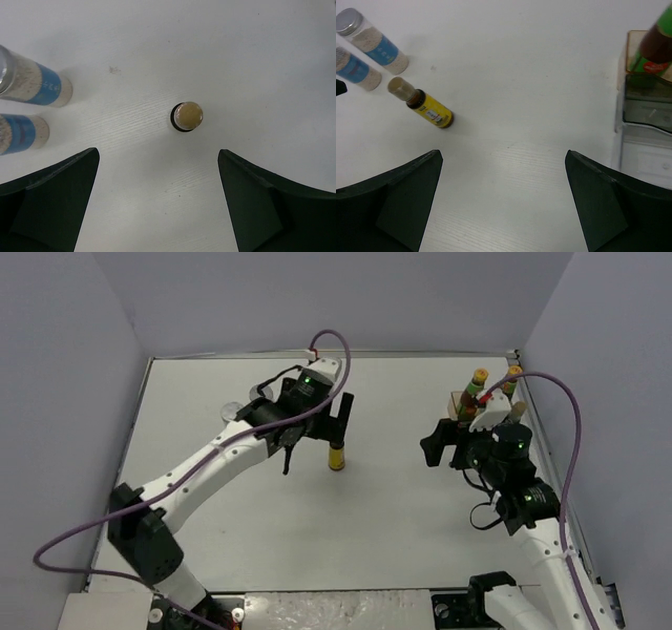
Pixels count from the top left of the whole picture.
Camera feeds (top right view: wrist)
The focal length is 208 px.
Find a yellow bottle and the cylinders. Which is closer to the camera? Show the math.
Yellow bottle: pixel (426, 108), depth ≈ 34.9 cm
Cylinders: pixel (371, 41), depth ≈ 41.7 cm
Depths: 34.9 < 41.7
Answer: yellow bottle
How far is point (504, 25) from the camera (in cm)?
47.8
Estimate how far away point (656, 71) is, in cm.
29.7
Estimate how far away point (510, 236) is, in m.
0.336
